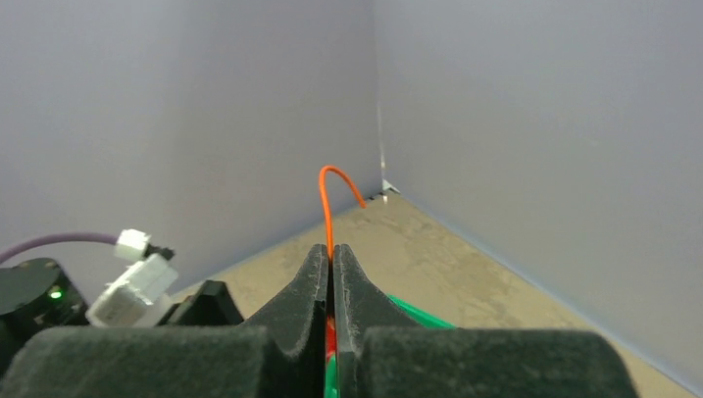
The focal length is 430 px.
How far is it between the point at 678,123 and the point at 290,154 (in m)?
0.631

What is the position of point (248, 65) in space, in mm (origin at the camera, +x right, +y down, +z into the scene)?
(-182, -236, 748)

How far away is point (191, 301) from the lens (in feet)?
1.075

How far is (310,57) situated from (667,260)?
64.6cm

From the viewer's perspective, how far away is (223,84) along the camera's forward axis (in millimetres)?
737

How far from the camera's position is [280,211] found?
93.1cm

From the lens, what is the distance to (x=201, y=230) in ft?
2.746

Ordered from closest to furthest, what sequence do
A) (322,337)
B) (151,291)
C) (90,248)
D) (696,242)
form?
(322,337), (151,291), (696,242), (90,248)

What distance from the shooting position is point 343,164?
38.41 inches

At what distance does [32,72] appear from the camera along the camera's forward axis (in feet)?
1.885

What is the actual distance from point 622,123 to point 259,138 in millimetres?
588

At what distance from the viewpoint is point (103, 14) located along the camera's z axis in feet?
1.945

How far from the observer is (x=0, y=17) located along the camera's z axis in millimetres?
532

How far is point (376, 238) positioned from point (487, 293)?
25.3 centimetres

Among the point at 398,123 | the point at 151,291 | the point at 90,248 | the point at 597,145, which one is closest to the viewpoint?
the point at 151,291

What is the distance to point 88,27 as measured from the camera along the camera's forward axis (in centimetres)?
58.9

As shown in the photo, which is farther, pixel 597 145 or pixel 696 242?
pixel 597 145

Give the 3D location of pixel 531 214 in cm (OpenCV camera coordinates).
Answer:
(29.5, 2.5, 70.9)

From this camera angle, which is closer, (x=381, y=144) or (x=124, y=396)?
(x=124, y=396)

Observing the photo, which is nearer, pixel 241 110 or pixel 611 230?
pixel 611 230

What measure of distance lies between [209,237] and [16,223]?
322 mm

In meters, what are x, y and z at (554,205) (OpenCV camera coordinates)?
(0.311, 0.010, 0.663)

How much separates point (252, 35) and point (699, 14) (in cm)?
60.0
